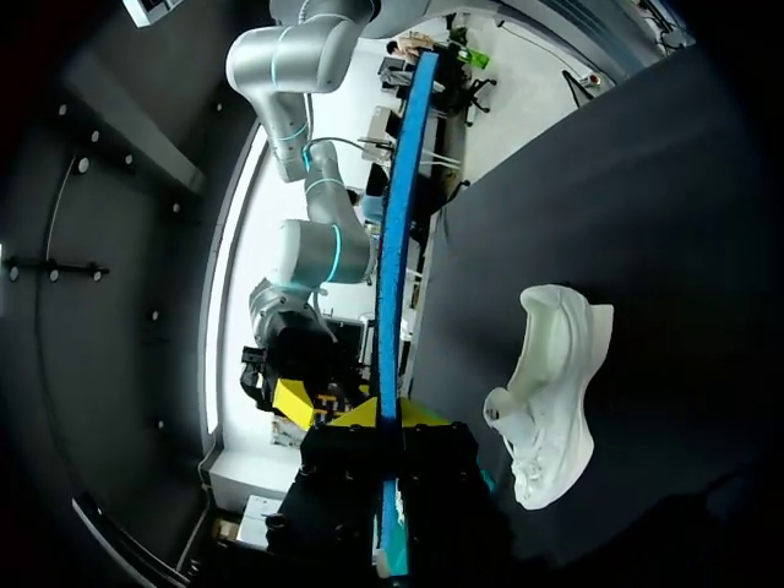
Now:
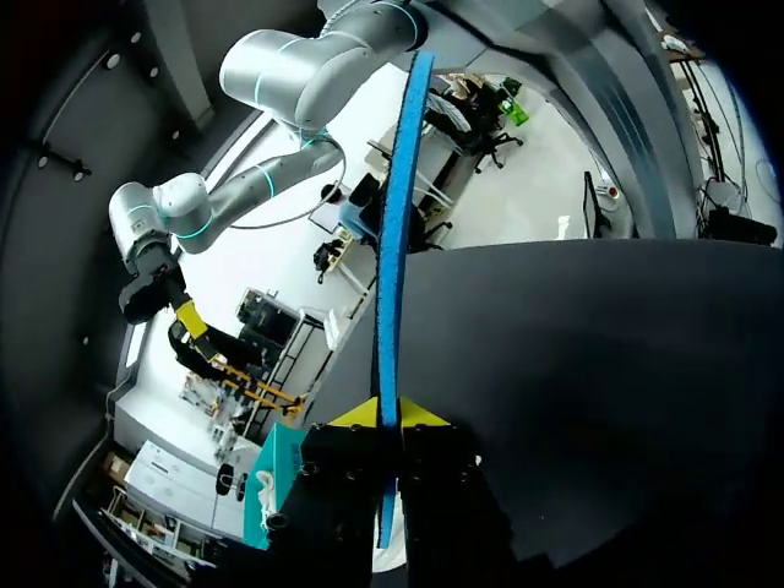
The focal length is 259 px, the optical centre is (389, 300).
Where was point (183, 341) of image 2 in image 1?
[258, 386]
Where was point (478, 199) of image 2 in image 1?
[482, 148]
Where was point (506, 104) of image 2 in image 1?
[463, 54]
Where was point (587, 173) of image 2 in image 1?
[565, 72]
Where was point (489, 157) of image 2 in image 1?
[473, 107]
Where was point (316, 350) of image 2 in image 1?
hidden
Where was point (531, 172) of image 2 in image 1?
[517, 103]
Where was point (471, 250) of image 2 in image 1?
[505, 163]
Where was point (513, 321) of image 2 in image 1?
[573, 187]
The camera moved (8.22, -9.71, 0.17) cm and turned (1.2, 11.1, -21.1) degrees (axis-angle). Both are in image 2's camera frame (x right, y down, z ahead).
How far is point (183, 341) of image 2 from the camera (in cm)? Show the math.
Match in image 1: (258, 386)
Lens distortion: too large to triangulate
Estimated depth ≈ 174.1 cm
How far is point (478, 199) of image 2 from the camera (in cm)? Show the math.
Match in image 1: (482, 148)
Lens distortion: too large to triangulate
Estimated depth ≈ 236.5 cm
